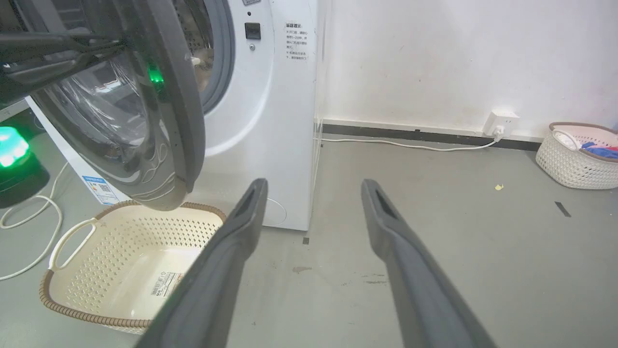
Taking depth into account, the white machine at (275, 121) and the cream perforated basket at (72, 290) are 49.7 centimetres apart.
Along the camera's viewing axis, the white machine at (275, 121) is 41.9 centimetres out.
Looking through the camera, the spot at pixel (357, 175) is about 84.2 centimetres away.
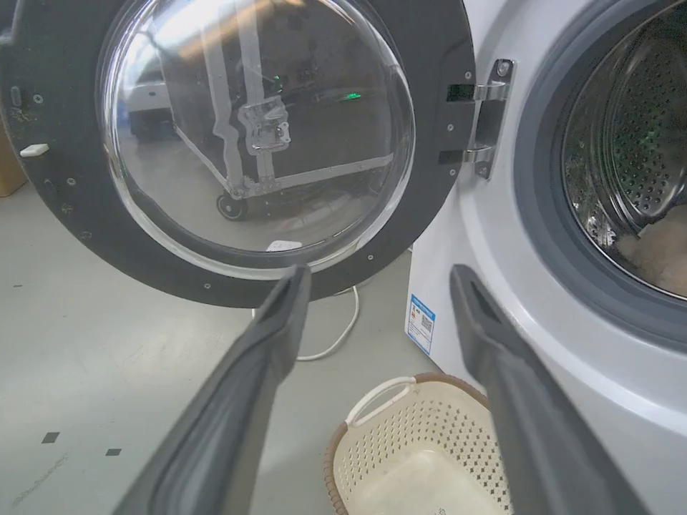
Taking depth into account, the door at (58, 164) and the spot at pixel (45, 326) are 69.0 centimetres apart.
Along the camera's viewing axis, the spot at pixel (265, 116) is 32.5 centimetres out.
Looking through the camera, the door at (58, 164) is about 33.7 centimetres away.
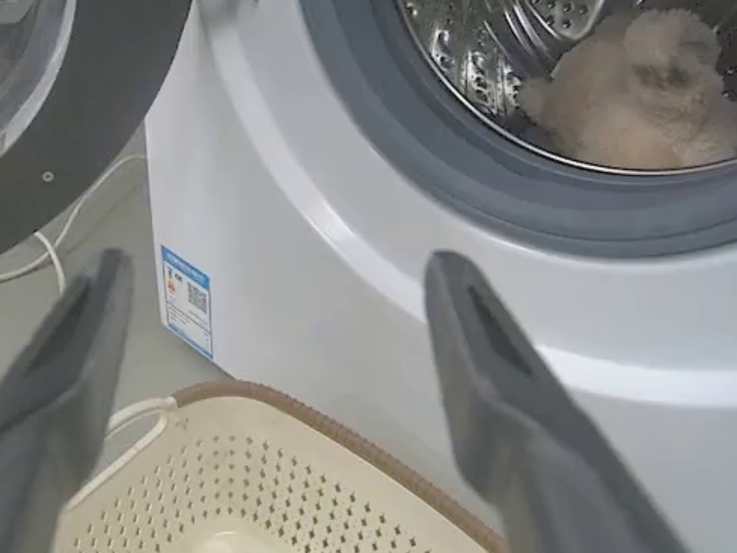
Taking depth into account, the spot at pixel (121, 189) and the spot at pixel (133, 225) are 9.0 centimetres apart.
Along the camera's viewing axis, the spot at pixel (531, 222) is 45.6 centimetres out.
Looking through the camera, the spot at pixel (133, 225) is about 94.4 centimetres away.
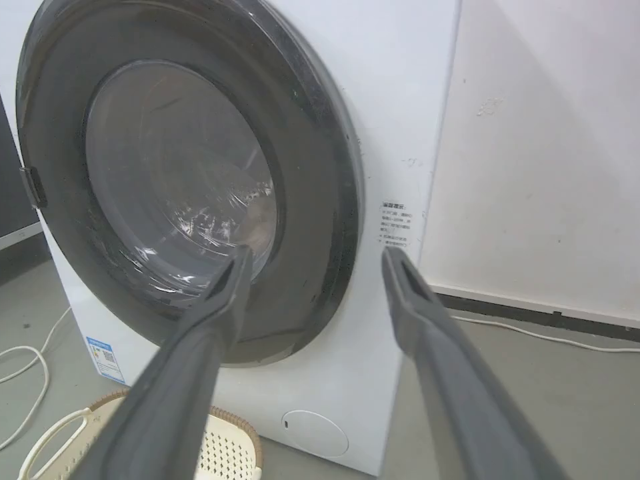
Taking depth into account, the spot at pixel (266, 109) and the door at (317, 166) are 7.2 centimetres apart.
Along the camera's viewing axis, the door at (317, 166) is 29.2 centimetres out.
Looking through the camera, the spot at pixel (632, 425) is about 64.0 centimetres away.
